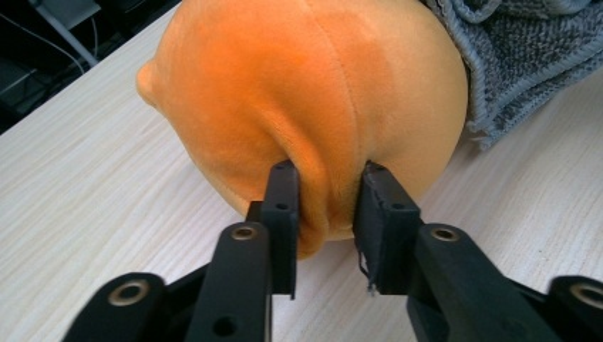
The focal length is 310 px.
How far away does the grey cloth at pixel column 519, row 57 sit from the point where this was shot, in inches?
It's about 5.4 inches away.
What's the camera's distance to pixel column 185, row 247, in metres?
Its depth is about 0.186 metres.
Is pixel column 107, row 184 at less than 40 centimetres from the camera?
yes
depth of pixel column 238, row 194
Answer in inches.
Approximately 4.4 inches.
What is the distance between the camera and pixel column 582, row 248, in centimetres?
13.2 centimetres or so.
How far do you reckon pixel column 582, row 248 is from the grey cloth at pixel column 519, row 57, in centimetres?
Close to 8.7 centimetres.
